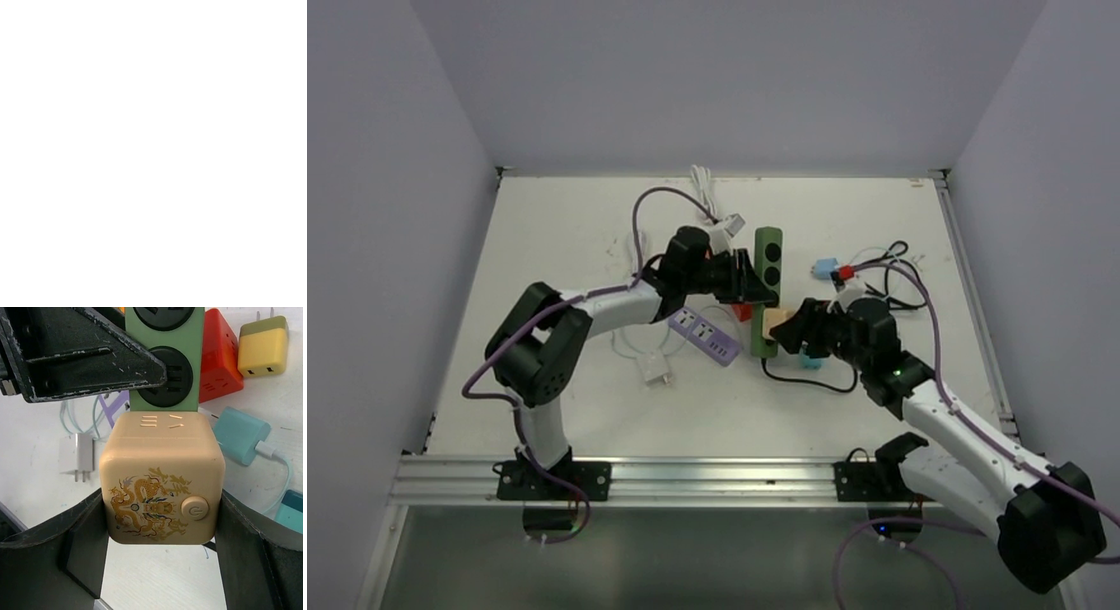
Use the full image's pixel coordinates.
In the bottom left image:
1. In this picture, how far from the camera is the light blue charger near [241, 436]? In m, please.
Its depth is about 0.219 m.
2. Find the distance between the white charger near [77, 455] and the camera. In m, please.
It's roughly 0.364 m from the lens.
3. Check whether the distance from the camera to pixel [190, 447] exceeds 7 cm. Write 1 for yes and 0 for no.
1
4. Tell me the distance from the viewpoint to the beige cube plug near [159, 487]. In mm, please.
Depth: 106 mm.
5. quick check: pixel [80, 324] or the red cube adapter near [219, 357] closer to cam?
It looks like pixel [80, 324] is nearer.
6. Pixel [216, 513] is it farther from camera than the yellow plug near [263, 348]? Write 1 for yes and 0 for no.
0
